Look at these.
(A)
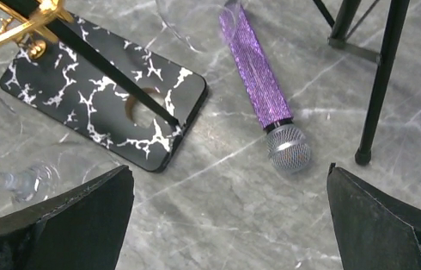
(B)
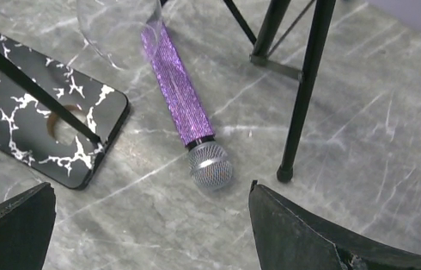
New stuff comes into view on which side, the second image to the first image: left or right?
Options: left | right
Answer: left
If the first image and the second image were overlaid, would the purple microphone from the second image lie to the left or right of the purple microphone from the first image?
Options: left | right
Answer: left
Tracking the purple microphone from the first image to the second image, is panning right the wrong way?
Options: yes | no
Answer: yes
